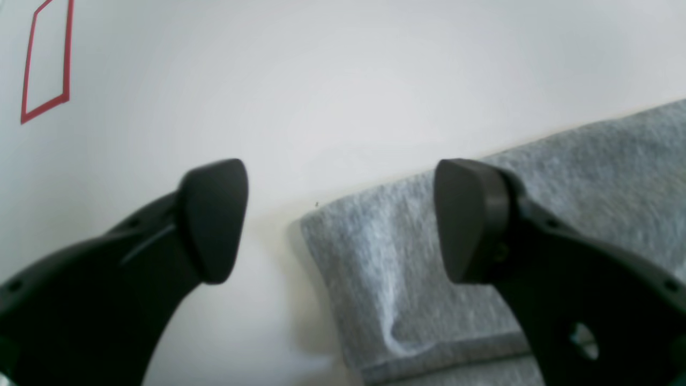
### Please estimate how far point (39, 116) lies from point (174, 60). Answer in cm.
19.4 cm

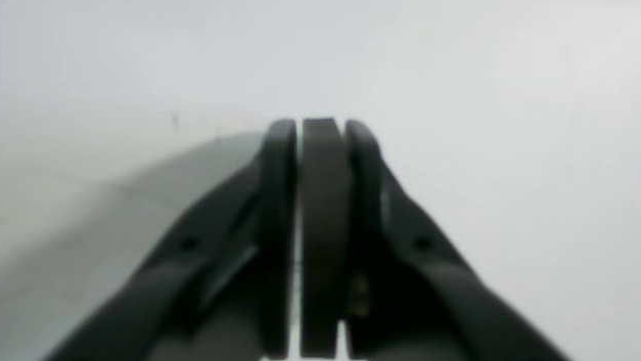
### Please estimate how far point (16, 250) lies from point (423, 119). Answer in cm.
9.0 cm

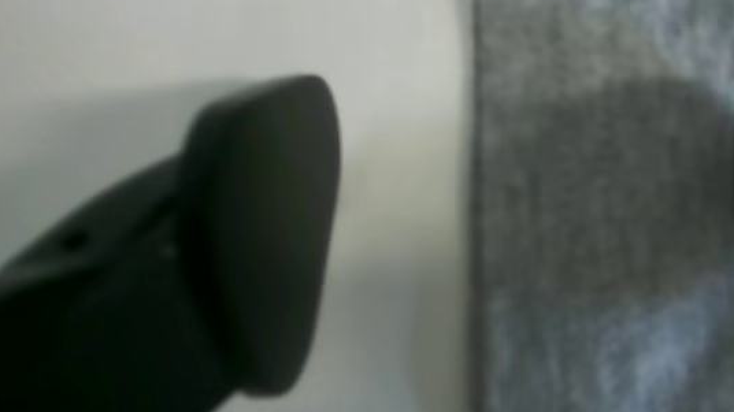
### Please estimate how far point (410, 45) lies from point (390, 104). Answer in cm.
1.0 cm

